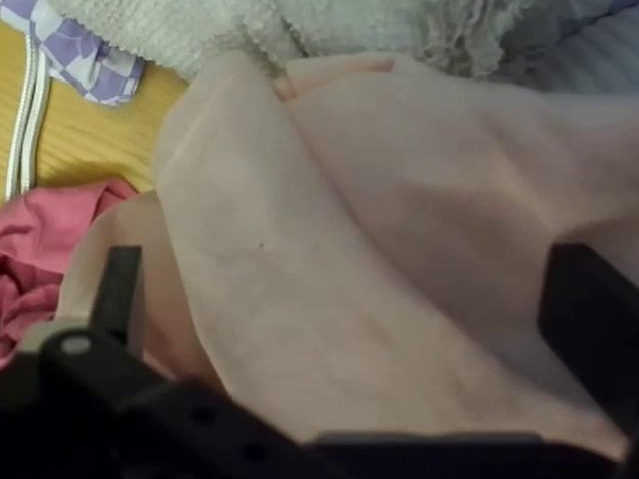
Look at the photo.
Give the range difference of the pink cloth at pixel <26, 255> relative to point <365, 8>.
1. 2 in
2. 3 in
3. 5 in
3.
Give the range difference of point <35, 302> relative to point <588, 301>.
1. 8 in
2. 18 in
3. 37 in
1.
Give the range difference of point <15, 127> relative to point <233, 42>.
1. 2 in
2. 4 in
2.
How far is point <134, 29> from me, looking through this camera?
1. 5 in
2. 12 in
3. 3 in
2.
Tell me the distance from the viewpoint to point <165, 107>.
1. 7 in
2. 14 in
3. 28 in
4. 3 in
2.
How far would I have to move to get from point <365, 8> to the pink cloth at pixel <26, 255> in a straight line?
1. 5 in
2. 1 in
3. 3 in
4. 9 in
4.
How far is point <588, 301> located from point <233, 42>?
1. 10 in
2. 4 in
3. 6 in
3.
